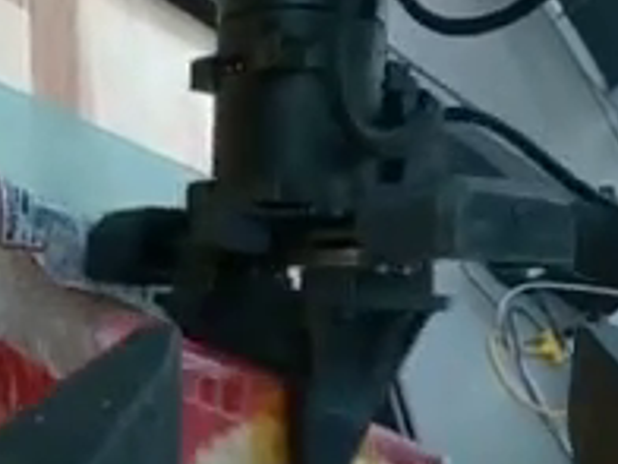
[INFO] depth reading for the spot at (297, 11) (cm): 31.8
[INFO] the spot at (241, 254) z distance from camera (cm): 32.4
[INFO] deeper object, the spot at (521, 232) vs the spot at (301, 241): spot at (301, 241)
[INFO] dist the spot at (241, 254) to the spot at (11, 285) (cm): 8.0
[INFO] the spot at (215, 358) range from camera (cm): 31.8
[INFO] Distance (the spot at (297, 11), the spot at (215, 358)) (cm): 11.0
